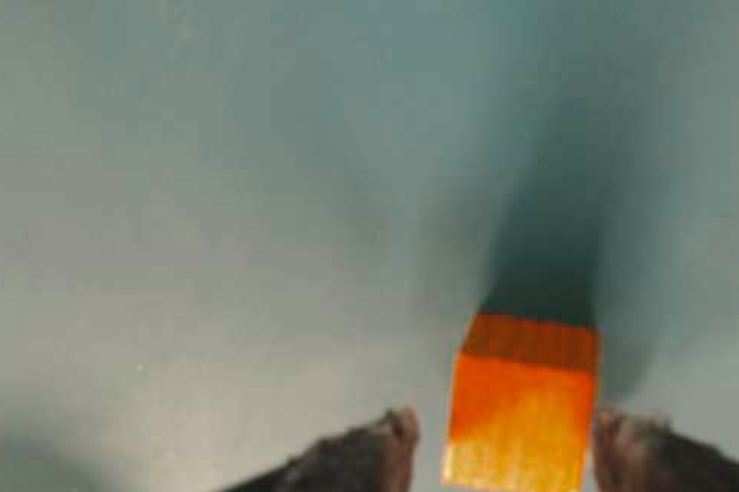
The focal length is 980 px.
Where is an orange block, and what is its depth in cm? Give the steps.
Location: (523, 394)
Edges: (454, 397), (591, 417)
Size in pixels = √((591 - 454)² + (417 - 397)²) = 138 px
True size ≈ 2.1 cm
Distance from the camera = focal length · true size / size in pixels = 980 · 2.1 / 138 = 14.9 cm
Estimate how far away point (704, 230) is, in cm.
15.6
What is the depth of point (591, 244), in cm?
16.0
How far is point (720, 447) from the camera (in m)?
0.168
